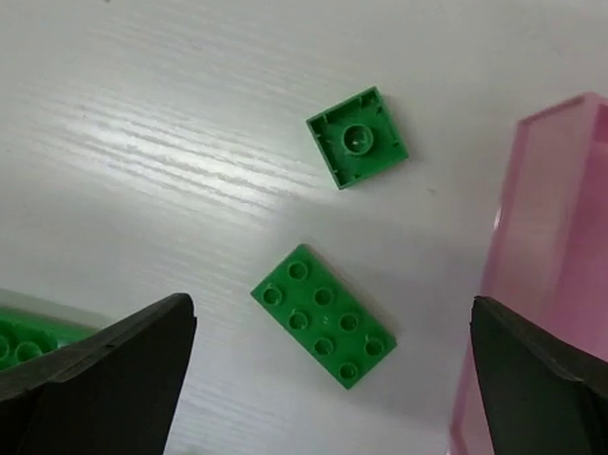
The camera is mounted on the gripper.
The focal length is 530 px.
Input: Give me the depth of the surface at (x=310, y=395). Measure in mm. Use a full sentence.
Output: The camera is separated from the surface at (x=310, y=395) by 249 millimetres.
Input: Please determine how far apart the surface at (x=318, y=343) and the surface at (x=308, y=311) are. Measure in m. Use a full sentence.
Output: The segment joining the surface at (x=318, y=343) and the surface at (x=308, y=311) has a length of 0.016 metres.
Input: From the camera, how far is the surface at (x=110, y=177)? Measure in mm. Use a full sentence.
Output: In this image, the depth of the surface at (x=110, y=177) is roughly 249 millimetres.
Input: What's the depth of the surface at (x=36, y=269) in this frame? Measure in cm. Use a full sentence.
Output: The camera is separated from the surface at (x=36, y=269) by 25.7 centimetres.
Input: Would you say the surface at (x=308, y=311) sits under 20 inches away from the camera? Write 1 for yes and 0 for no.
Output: 1
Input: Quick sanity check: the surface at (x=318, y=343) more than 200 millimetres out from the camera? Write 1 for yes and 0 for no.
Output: 1
